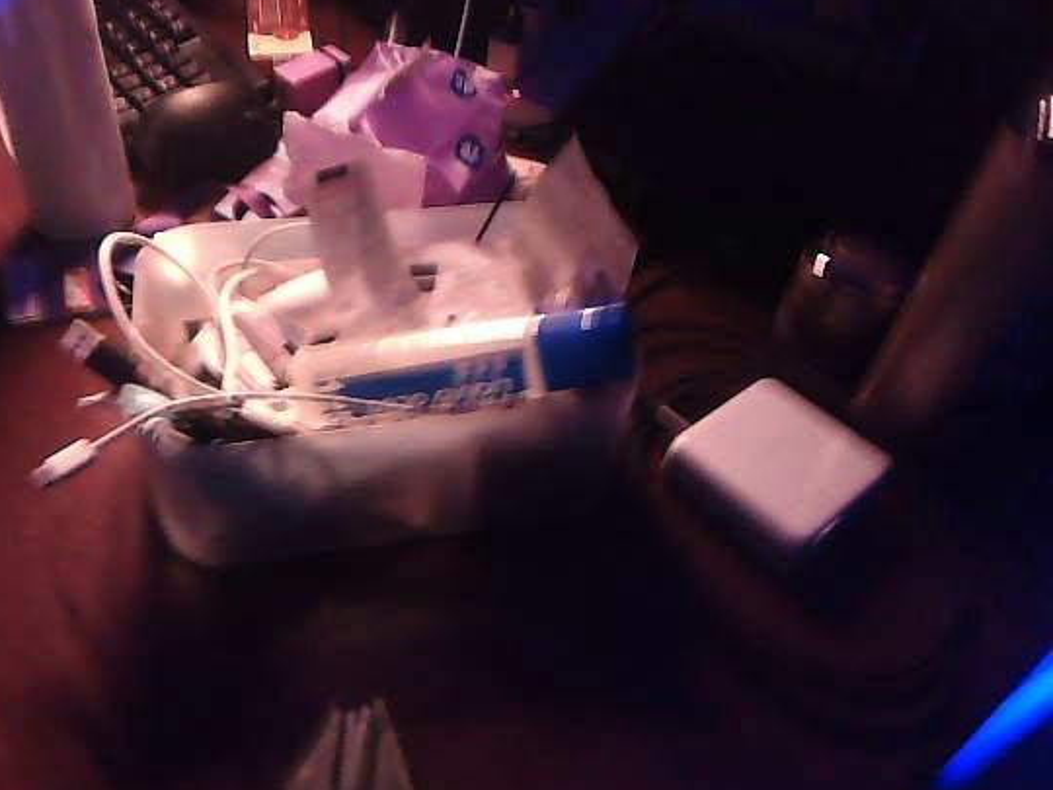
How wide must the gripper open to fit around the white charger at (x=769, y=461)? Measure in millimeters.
It measures about 77 millimeters.
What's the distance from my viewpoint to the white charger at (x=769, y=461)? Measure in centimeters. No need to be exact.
Close to 43 centimeters.
